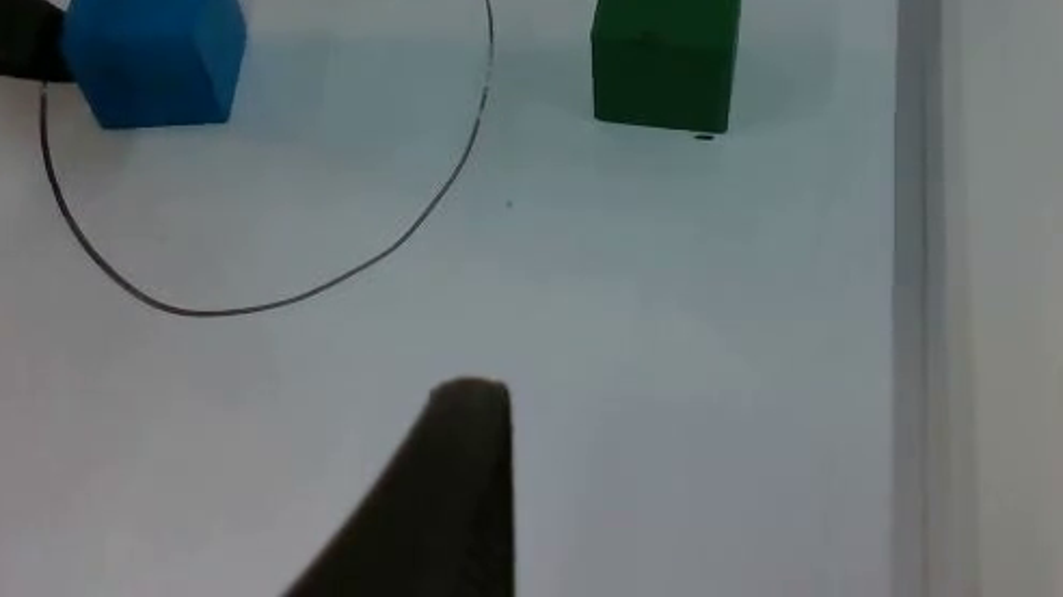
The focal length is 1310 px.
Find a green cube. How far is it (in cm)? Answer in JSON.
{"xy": [670, 37], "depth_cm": 45.0}
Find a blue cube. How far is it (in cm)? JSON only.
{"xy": [154, 37], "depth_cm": 46.6}
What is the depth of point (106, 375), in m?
0.435
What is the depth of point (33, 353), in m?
0.443
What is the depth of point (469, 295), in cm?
44.6
